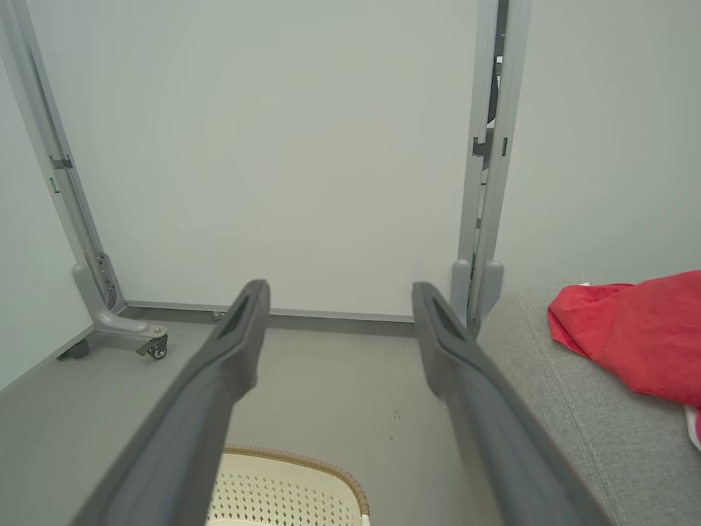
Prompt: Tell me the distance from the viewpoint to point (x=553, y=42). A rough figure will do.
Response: The scene depth at point (x=553, y=42) is 64 centimeters.

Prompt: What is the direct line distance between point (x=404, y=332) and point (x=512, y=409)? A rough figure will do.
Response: Measured in 3D, the distance from point (x=404, y=332) to point (x=512, y=409) is 91 centimeters.

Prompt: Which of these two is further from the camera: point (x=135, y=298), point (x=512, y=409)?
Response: Between point (x=135, y=298) and point (x=512, y=409), the one lying at greater depth is point (x=135, y=298).

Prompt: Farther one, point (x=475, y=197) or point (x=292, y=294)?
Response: Of point (x=475, y=197) and point (x=292, y=294), the more distant from the viewpoint is point (x=292, y=294).

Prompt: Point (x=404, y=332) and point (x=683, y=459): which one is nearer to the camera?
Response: Between point (x=404, y=332) and point (x=683, y=459), the one more in the foreground is point (x=683, y=459).

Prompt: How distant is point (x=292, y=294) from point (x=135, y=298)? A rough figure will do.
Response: The estimated distance from point (x=292, y=294) to point (x=135, y=298) is 49 centimeters.

